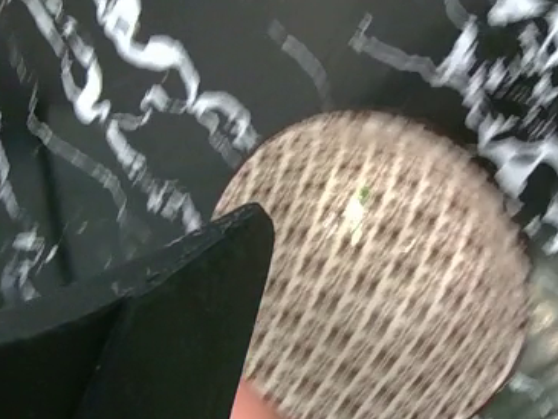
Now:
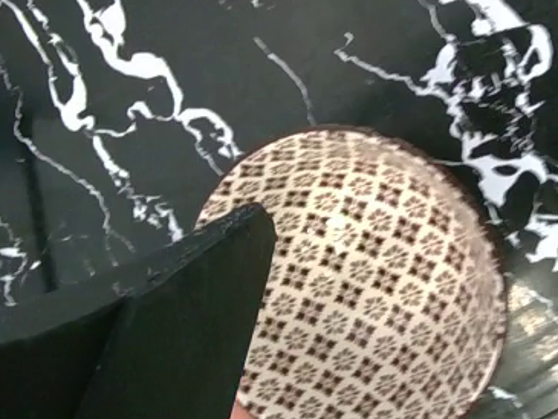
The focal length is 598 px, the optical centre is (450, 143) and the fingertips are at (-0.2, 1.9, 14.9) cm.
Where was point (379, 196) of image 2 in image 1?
[395, 187]
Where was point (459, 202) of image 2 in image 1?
[477, 192]
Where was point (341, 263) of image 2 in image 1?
[357, 254]
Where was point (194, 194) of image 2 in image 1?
[211, 185]
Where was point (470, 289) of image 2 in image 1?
[487, 280]
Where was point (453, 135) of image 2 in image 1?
[468, 126]
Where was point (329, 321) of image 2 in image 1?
[345, 313]
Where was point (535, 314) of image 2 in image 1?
[551, 305]
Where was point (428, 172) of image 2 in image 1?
[445, 161]
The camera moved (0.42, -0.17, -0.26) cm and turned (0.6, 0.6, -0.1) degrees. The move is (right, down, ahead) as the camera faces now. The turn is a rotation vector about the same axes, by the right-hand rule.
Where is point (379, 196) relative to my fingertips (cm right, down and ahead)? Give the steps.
In image 1: (395, 187)
Lens distortion: small, but there's too little parallax to triangulate reliably
Depth by eye: about 24.6 cm
Right of the camera = (x - centre x) * depth / focal length = (379 - 450) * 24.6 / 598 = -2.9 cm
Down from the camera = (y - centre y) * depth / focal length = (196 - 143) * 24.6 / 598 = 2.2 cm
From the fingertips = (right, down, depth) - fingertips = (-2.9, 2.2, 24.6) - (-0.2, 1.9, 14.9) = (-2.7, 0.3, 9.7) cm
Between the fingers? no
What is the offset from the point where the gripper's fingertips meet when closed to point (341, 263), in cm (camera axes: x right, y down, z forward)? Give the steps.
In image 1: (357, 254)
Lens distortion: small
Without the rotation = (357, 254) rotated by (-0.6, -0.6, 0.1) degrees = (350, 261)
Shift in x = 350 - 341 = 9 px, too small to triangulate
Depth by eye: about 25.5 cm
Right of the camera = (x - centre x) * depth / focal length = (341 - 450) * 25.5 / 598 = -4.6 cm
Down from the camera = (y - centre y) * depth / focal length = (263 - 143) * 25.5 / 598 = 5.1 cm
From the fingertips = (right, down, depth) - fingertips = (-4.6, 5.1, 25.5) - (-0.2, 1.9, 14.9) = (-4.4, 3.2, 10.6) cm
Between the fingers? no
